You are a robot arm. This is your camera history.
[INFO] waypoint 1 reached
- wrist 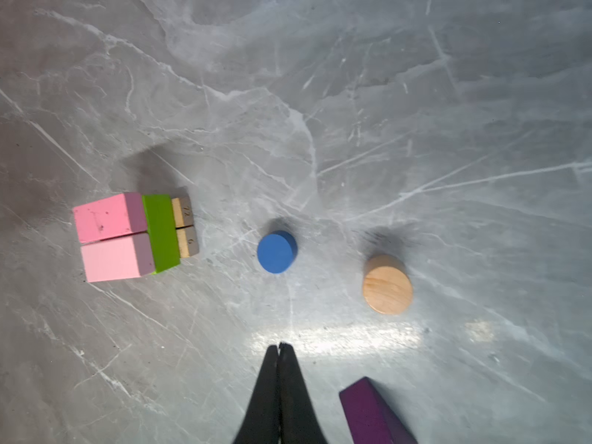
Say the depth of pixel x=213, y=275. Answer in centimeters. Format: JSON {"answer_cm": 23.1}
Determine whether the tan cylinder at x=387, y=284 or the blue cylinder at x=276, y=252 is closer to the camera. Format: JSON {"answer": "tan cylinder"}
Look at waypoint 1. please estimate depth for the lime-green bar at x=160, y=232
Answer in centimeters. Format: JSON {"answer_cm": 20.1}
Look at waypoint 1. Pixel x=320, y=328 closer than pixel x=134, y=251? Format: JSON {"answer": false}
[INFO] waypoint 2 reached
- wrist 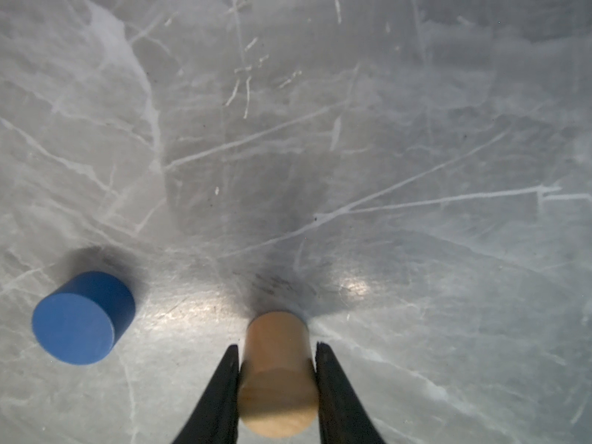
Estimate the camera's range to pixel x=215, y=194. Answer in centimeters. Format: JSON {"answer_cm": 9.5}
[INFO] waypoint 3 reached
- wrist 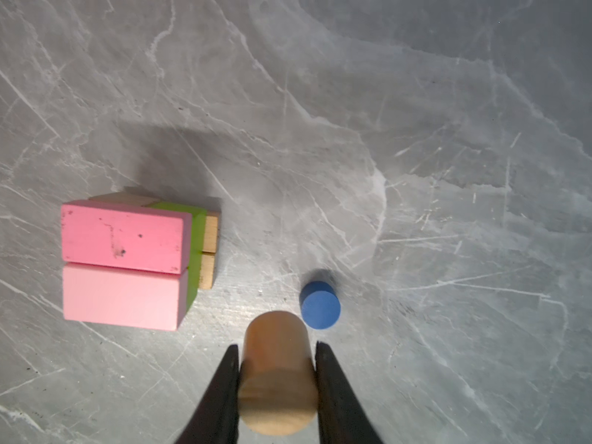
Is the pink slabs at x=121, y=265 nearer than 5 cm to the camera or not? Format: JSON {"answer": false}
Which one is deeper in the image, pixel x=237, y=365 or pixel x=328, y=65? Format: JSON {"answer": "pixel x=328, y=65"}
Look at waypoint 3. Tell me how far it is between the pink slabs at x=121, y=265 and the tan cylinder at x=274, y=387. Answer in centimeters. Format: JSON {"answer_cm": 9.8}
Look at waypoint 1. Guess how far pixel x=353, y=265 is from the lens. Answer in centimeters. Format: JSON {"answer_cm": 19.5}
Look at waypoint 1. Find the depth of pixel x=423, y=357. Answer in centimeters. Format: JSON {"answer_cm": 18.9}
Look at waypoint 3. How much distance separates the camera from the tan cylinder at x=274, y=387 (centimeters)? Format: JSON {"answer_cm": 8.2}
